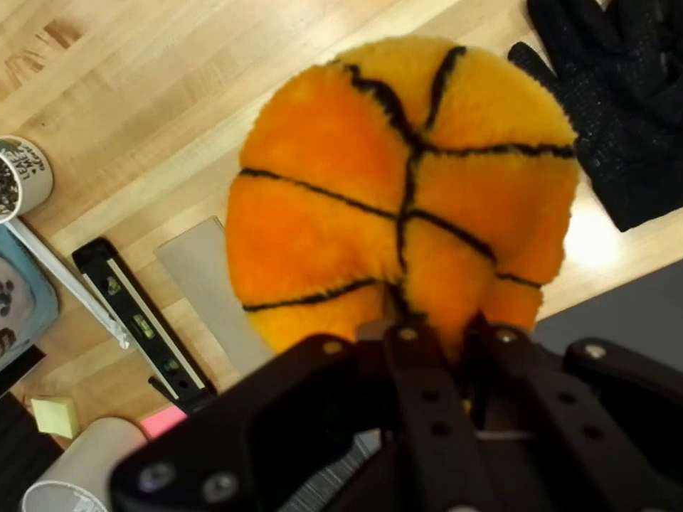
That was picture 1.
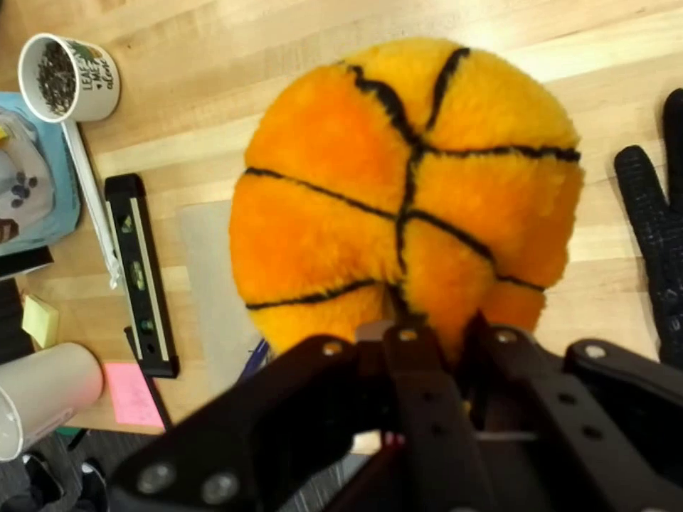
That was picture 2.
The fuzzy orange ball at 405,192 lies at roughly 136 millimetres from the camera.
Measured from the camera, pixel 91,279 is 592 millimetres away.
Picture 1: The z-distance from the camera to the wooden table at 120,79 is 486 millimetres.
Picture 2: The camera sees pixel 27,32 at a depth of 552 millimetres.
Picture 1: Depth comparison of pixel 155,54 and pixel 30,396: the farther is pixel 30,396.
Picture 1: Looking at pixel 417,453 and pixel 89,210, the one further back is pixel 89,210.
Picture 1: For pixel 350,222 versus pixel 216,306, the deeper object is pixel 216,306.
